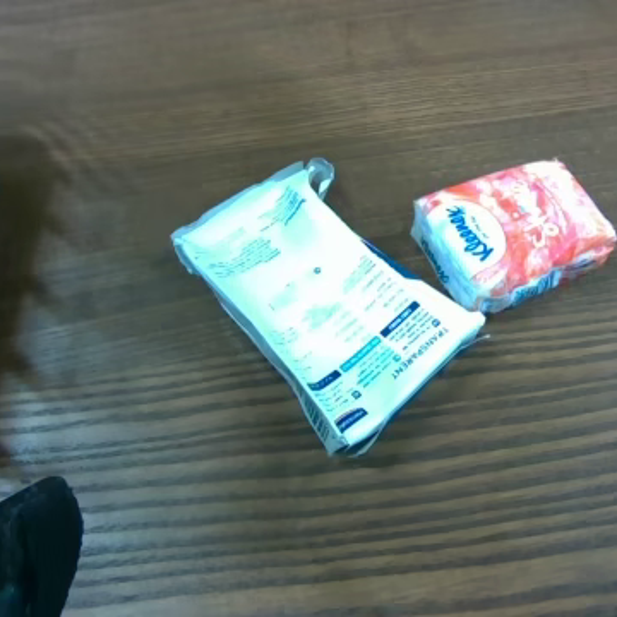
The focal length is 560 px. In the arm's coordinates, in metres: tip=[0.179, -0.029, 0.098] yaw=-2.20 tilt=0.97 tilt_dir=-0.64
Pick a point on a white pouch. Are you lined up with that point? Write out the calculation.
White pouch: at (350, 324)
Spot straight below the gripper: (361, 567)
Error right in the image ~ -0.005 m
Error up in the image ~ 0.083 m
Image right, in the arm's axes = (cos(yaw), sin(yaw)) = (cos(-2.20), sin(-2.20)) = (-0.589, -0.808)
Image up, in the arm's axes = (-sin(yaw), cos(yaw)) = (0.808, -0.589)
Move = error right * image right + error up * image up = -0.005 * (-0.589, -0.808) + 0.083 * (0.808, -0.589) = (0.070, -0.045) m
Target = tip + move = (0.179, -0.029) + (0.070, -0.045) = (0.249, -0.074) m
Length of the move = sqrt(0.070**2 + (-0.045)**2) = 0.083 m
Lined up (within 0.02 m)? 0.083 >= 0.02, so no
